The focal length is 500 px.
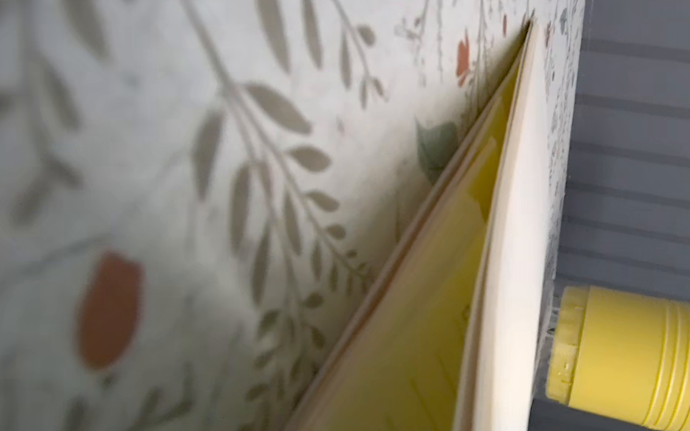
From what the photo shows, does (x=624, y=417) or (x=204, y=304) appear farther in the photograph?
(x=624, y=417)

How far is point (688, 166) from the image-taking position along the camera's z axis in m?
0.496

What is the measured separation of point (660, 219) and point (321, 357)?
619 millimetres

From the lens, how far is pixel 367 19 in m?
0.084

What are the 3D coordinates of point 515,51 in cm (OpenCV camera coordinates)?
(6.4, -5.8, 18.7)

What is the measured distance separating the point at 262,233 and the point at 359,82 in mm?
30

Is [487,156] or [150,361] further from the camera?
[487,156]

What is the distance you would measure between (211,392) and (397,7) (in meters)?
0.066

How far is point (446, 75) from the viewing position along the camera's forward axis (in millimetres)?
119

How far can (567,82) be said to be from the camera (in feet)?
1.242

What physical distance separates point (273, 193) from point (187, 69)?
17 millimetres

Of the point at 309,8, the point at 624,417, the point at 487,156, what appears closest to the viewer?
the point at 309,8

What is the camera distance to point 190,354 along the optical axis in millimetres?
58

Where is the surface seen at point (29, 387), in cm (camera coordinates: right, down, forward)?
(-2.3, 1.3, 4.4)

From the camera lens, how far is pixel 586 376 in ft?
1.232

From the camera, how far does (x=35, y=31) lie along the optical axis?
1.70 inches

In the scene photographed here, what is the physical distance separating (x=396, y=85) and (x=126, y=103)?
56mm

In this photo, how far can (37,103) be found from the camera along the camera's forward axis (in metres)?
0.044

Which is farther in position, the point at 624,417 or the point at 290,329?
the point at 624,417

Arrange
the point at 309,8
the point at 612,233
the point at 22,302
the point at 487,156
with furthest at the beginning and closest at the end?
the point at 612,233
the point at 487,156
the point at 309,8
the point at 22,302

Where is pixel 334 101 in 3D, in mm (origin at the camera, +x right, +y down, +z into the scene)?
(0, -15, 78)

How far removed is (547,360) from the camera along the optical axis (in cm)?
41.1

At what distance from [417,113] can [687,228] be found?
602 millimetres
